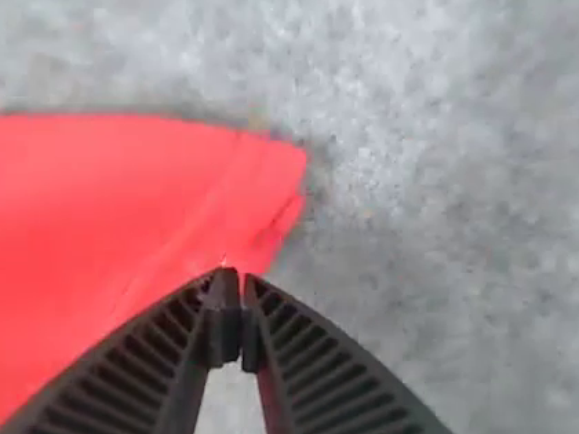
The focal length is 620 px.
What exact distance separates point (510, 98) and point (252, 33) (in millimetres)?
76

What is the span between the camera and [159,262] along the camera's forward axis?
15.3 cm

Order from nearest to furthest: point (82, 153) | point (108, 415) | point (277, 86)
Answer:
point (108, 415) < point (82, 153) < point (277, 86)

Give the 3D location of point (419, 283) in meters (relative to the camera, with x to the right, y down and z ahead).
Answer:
(0.036, 0.018, 0.175)

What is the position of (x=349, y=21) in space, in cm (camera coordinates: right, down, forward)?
(1.7, -5.4, 16.9)

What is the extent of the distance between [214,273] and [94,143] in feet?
0.15

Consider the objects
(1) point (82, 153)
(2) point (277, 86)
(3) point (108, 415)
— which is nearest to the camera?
(3) point (108, 415)

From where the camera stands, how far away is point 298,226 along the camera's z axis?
0.17 m

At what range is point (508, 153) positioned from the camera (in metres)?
0.18

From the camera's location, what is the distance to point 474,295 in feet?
0.58

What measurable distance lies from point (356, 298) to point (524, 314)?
5.0 cm

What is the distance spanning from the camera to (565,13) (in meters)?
0.18

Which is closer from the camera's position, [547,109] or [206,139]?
[206,139]

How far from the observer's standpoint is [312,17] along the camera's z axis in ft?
0.55

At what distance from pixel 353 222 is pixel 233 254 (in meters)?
0.04

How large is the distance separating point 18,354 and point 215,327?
6.1 centimetres

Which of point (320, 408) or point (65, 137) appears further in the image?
point (65, 137)

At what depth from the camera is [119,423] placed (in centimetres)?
8.9

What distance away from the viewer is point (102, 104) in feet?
0.52

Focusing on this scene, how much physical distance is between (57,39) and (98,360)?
0.09 metres

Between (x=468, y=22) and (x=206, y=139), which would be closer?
(x=206, y=139)

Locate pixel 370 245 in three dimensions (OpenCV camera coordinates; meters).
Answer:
(0.022, 0.008, 0.172)

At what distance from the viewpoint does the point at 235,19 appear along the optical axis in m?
0.16
